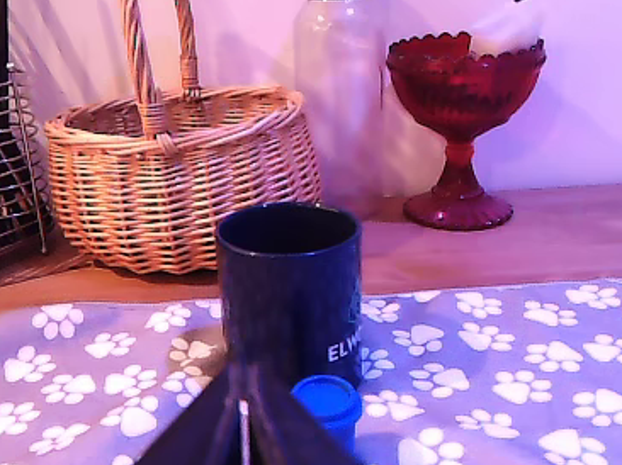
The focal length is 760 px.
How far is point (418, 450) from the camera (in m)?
0.388
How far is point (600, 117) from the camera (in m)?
0.682
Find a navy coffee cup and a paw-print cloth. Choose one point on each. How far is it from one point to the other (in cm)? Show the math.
Navy coffee cup: at (291, 287), depth: about 37.9 cm
Paw-print cloth: at (554, 408), depth: about 40.5 cm
Difference across the image: about 15.5 cm
Depth difference = 40.5 - 37.9 = 2.6 cm
Distance = sqrt(difference across the image^2 + depth difference^2) = sqrt(15.5^2 + 2.6^2) = 15.7 cm
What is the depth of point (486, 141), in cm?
70.2
